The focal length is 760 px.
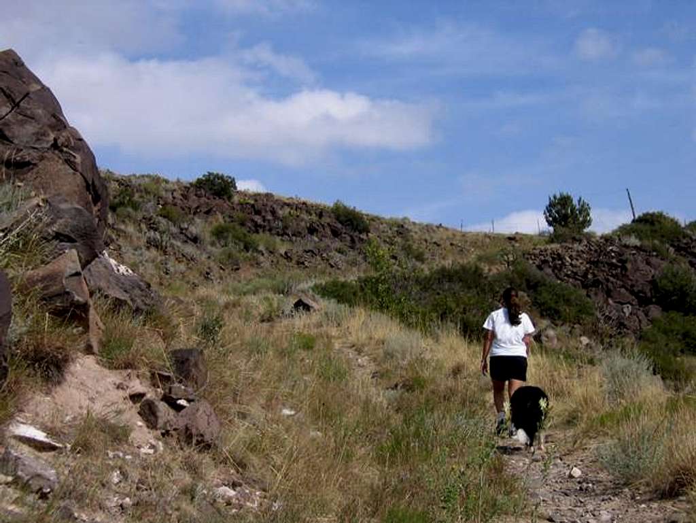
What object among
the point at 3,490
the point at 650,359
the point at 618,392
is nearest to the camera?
the point at 3,490

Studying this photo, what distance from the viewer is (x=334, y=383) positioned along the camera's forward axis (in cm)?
835

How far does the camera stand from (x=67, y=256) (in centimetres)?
580

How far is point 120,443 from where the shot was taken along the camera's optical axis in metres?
4.82

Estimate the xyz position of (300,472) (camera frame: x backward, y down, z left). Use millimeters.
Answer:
(-5340, 1473, 335)

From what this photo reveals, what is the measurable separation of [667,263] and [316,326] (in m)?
13.4

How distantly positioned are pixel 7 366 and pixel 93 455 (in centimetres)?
72

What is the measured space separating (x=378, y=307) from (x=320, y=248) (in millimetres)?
20000

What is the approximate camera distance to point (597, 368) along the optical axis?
11.0 metres

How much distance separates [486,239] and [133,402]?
46542mm

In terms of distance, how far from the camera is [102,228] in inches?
305

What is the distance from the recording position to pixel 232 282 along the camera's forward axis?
26328 millimetres

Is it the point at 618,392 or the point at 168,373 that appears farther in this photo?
the point at 618,392

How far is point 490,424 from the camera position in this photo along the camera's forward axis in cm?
834

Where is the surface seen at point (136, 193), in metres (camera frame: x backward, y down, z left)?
(-35.84, -3.19, 9.94)

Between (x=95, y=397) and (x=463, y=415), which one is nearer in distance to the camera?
(x=95, y=397)

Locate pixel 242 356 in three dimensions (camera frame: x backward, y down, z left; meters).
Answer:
(-7.39, 0.91, 1.02)

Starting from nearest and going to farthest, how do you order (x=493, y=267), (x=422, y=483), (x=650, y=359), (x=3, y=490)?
(x=3, y=490), (x=422, y=483), (x=650, y=359), (x=493, y=267)

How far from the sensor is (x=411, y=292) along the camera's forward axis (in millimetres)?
18078

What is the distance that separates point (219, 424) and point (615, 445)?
362cm

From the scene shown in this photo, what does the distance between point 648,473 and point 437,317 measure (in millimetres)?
9381

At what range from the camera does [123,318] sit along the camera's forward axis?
6340 mm

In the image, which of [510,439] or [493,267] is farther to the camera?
[493,267]
